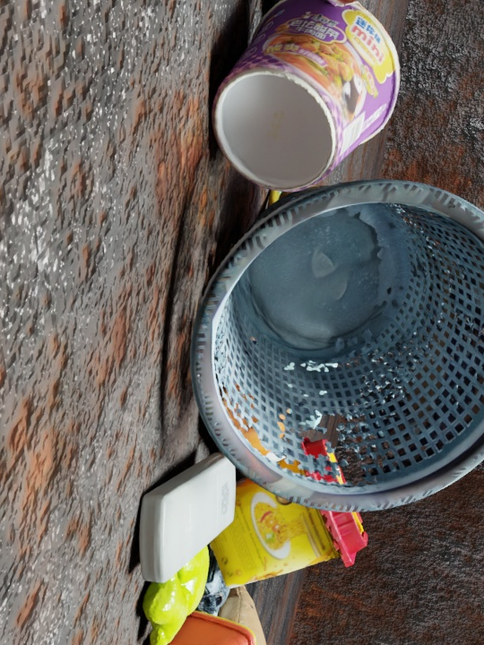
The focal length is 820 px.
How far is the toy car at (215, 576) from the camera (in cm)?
78.5
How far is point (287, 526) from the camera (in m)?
0.67
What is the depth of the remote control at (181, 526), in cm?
59.1
